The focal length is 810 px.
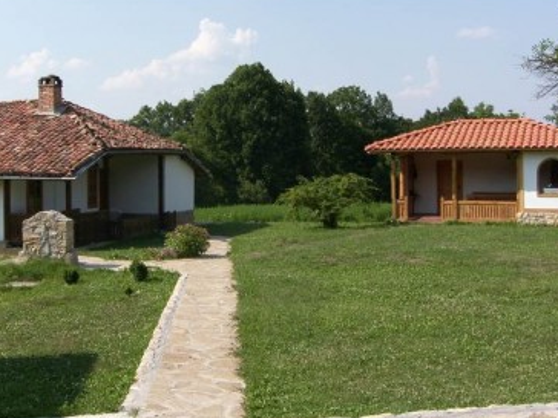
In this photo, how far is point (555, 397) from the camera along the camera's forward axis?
6879 millimetres

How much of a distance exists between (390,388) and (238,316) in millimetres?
4079

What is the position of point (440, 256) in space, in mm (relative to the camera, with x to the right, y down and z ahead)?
(3497, 1025, 17983)

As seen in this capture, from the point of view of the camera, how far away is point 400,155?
30.4m

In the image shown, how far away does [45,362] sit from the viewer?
8328mm

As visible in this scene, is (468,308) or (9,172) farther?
(9,172)

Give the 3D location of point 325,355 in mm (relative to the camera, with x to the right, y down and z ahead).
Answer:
(475, 1513, 8459)

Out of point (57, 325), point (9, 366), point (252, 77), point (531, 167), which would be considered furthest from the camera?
point (252, 77)

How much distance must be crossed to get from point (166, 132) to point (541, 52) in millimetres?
53254

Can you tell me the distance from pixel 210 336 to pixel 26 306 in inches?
156

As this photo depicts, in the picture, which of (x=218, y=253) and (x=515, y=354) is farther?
(x=218, y=253)

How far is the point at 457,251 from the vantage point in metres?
18.9

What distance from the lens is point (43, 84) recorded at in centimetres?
2582

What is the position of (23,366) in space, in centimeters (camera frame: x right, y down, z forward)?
(-261, 162, 815)

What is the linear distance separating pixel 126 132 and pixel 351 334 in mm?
18621

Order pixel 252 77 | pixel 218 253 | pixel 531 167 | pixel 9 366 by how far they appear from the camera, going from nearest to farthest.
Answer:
pixel 9 366, pixel 218 253, pixel 531 167, pixel 252 77

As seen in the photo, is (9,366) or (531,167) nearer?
(9,366)

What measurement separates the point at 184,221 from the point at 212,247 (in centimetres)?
712

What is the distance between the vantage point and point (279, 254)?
18.9m

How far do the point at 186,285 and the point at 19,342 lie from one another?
482cm

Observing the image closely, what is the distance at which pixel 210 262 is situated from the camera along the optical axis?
1788 centimetres

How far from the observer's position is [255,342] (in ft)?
30.2

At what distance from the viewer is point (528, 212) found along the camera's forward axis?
27489mm
